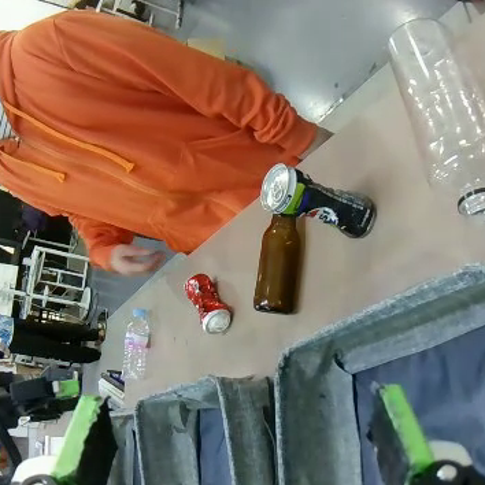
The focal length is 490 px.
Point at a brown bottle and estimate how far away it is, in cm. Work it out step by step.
Pixel: (281, 243)
Opposite edges: (259, 262), (298, 266)
Size in the image = √((298 − 259)² + (266 − 262)²) = 39 px
Actual size ≈ 5.5 cm
Distance = focal length × actual size / size in the image = 490 × 5.5 / 39 = 69.1 cm
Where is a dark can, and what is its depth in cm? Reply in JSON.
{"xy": [291, 193], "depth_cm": 51.8}
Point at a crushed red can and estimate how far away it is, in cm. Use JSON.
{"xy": [214, 311], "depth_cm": 81.3}
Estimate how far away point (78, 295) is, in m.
5.950
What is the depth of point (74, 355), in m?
4.972
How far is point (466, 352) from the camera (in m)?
0.412
